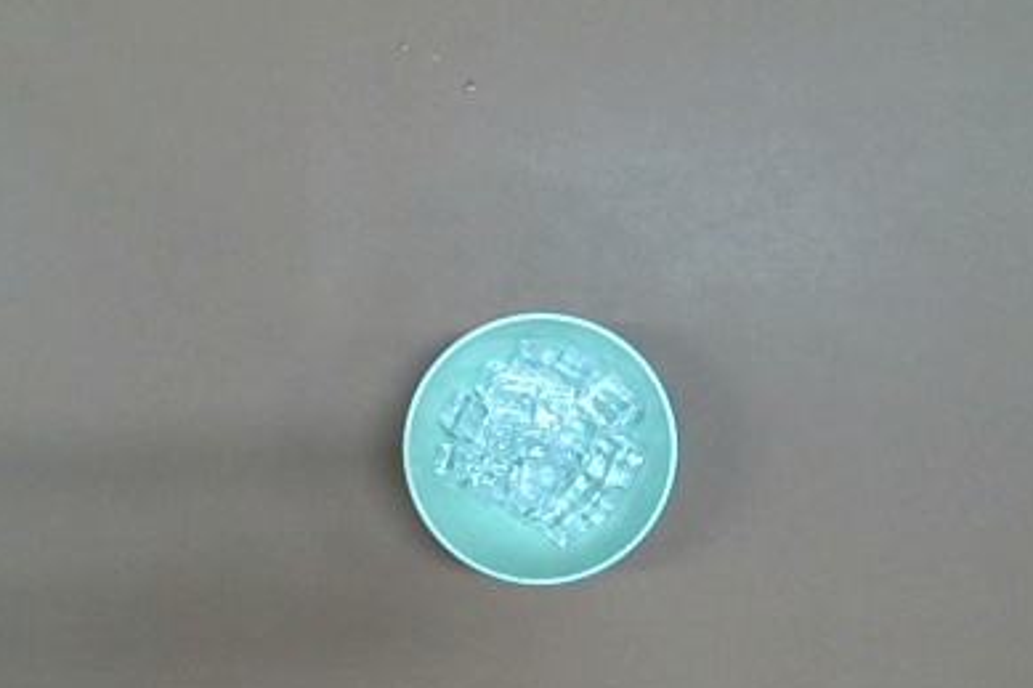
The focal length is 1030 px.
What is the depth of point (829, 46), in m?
0.527
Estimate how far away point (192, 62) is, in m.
0.531
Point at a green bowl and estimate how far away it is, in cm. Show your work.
Position in the image: (505, 551)
Edges: (404, 448), (675, 448)
Span in the image = 675 - 404 = 271 px
Actual span: about 13.7 cm
Depth = focal length * actual span / span in the image = 1030 * 13.7 / 271 = 52.1 cm
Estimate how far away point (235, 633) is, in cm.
57.3
